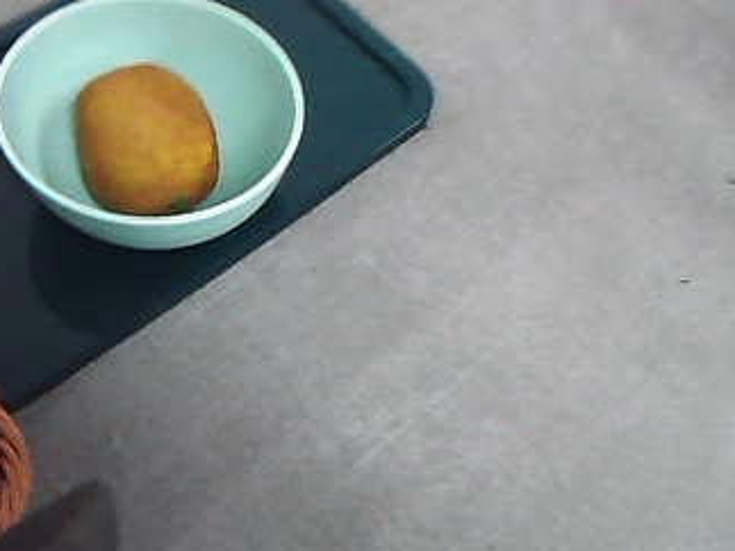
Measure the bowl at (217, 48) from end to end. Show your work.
Actual span: about 12.2 cm
Endpoints: (51, 15), (250, 214)
Span in pixels = sqrt((250 - 51)^2 + (214 - 15)^2) = 281 px
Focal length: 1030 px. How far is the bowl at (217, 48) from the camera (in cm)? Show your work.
Depth = focal length * actual span / span in pixels = 1030 * 12.2 / 281 = 44.7 cm
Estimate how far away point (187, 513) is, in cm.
40.0
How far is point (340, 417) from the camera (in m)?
0.43
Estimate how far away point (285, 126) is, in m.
0.45
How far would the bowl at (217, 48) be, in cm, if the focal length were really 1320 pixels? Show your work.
Depth = focal length * actual span / span in pixels = 1320 * 12.2 / 281 = 57.3 cm
